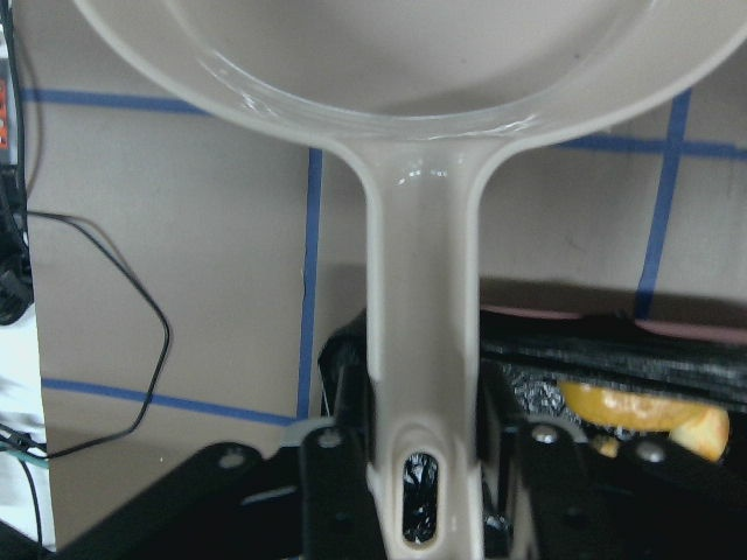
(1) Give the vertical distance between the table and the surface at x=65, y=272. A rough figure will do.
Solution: 0cm
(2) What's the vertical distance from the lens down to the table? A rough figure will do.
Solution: 40cm
